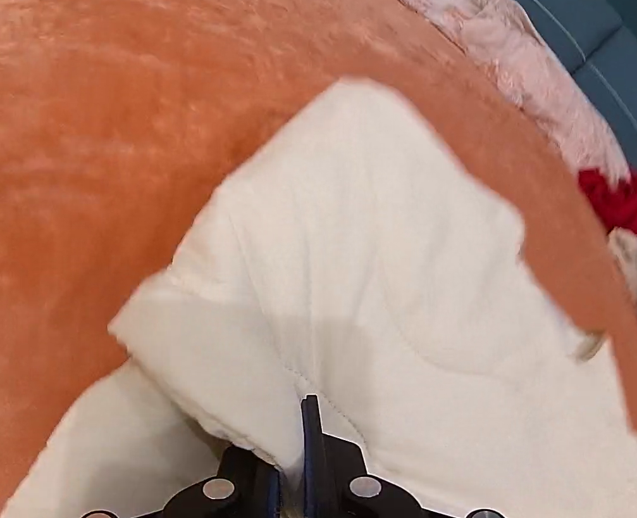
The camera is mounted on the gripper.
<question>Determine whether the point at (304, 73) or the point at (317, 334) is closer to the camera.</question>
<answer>When the point at (304, 73) and the point at (317, 334) are compared by distance to the camera, the closer is the point at (317, 334).</answer>
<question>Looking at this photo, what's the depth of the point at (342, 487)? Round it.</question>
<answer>Relative to the camera, the point at (342, 487) sits at a depth of 7 centimetres.</answer>
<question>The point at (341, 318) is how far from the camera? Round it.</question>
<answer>The point at (341, 318) lies at roughly 16 centimetres from the camera.</answer>
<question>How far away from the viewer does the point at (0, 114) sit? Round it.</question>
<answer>The point at (0, 114) is at a depth of 14 centimetres.</answer>
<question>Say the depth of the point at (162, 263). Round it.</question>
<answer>The point at (162, 263) is at a depth of 15 centimetres.</answer>
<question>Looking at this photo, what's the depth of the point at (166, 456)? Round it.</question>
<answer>The camera's distance to the point at (166, 456) comes out to 9 centimetres.</answer>
